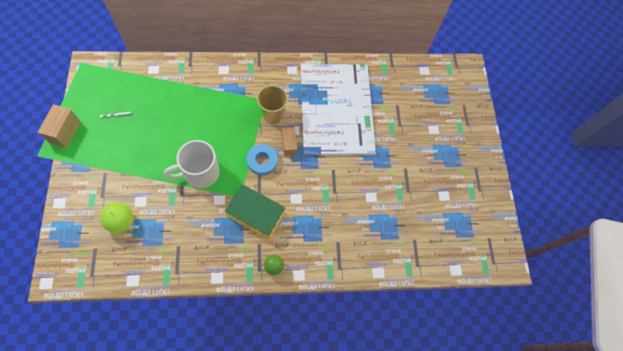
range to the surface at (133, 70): 113.1 cm
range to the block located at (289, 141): 105.3 cm
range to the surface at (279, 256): 95.9 cm
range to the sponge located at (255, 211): 97.7 cm
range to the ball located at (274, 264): 93.7 cm
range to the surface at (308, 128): 109.3 cm
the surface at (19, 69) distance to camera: 210.1 cm
